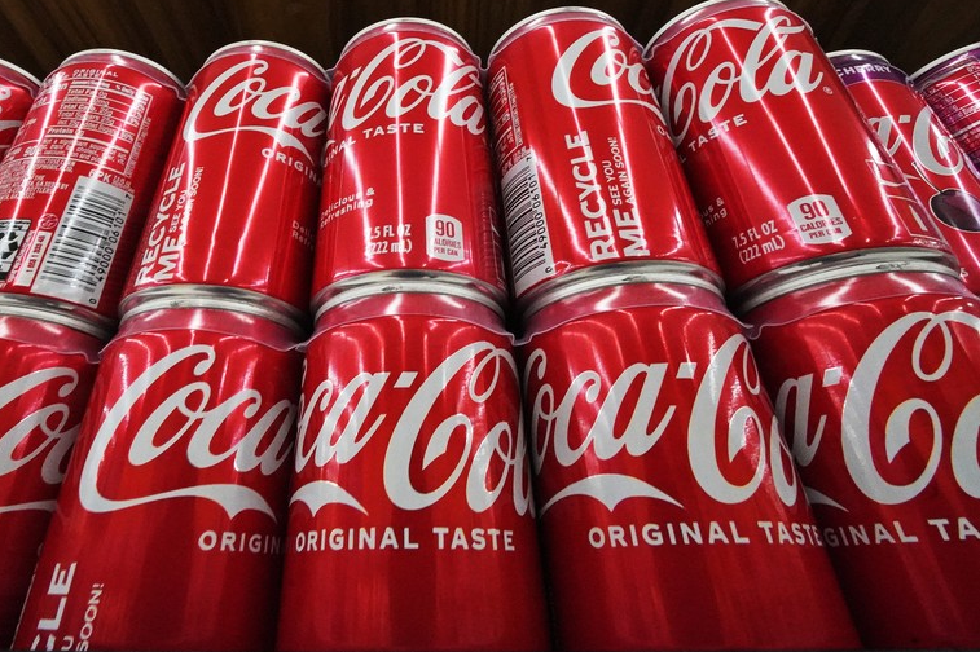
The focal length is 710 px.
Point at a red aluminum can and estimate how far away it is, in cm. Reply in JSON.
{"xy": [668, 481], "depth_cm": 15.1}
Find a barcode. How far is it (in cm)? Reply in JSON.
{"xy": [527, 225], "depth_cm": 19.5}
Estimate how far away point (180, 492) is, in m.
0.16
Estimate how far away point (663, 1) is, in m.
0.28
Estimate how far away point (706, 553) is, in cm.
14.4
